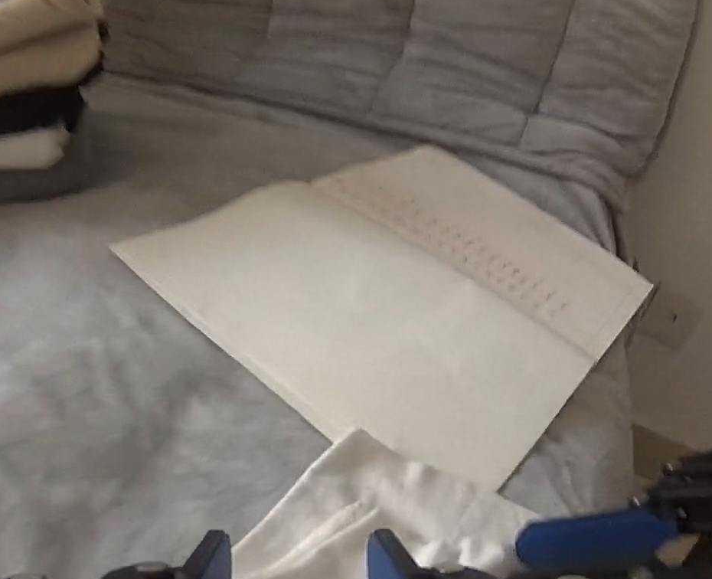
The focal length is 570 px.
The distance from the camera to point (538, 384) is 27.2 cm.
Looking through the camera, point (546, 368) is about 28.4 cm away.
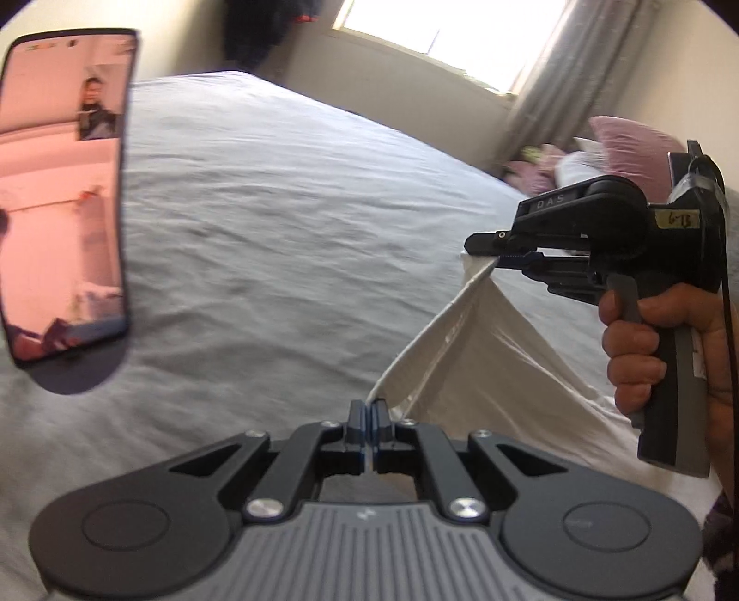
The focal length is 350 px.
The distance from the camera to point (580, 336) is 47.4 cm.
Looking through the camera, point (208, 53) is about 150.0 cm away.
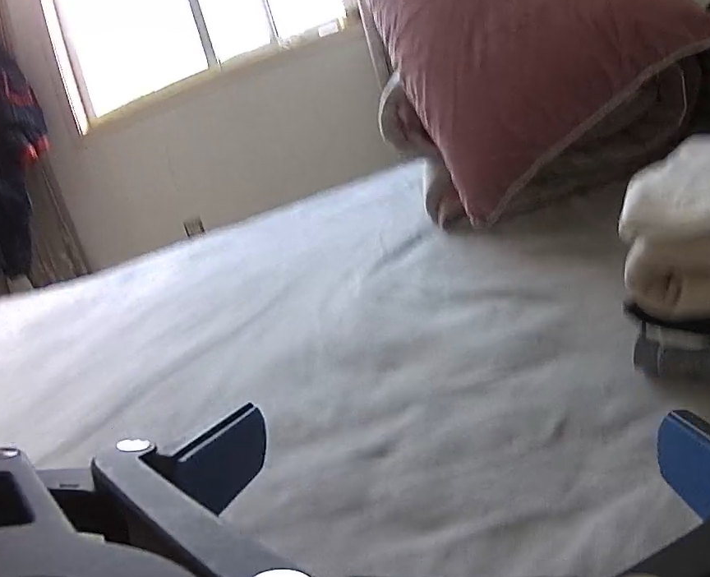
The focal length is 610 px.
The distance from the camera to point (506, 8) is 70.0 cm.
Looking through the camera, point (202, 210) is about 266.3 cm away.
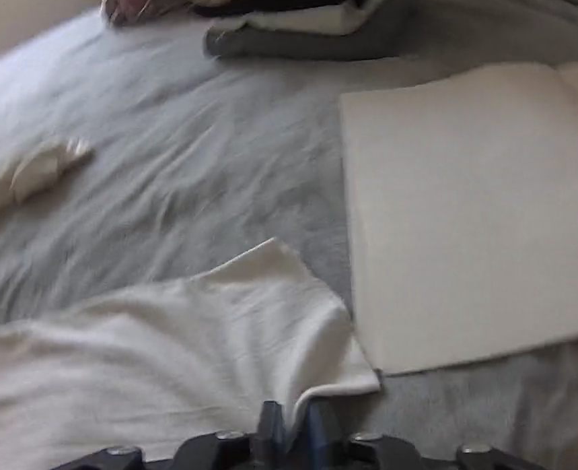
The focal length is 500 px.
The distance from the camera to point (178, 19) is 79.3 cm.
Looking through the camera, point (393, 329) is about 18.0 cm away.
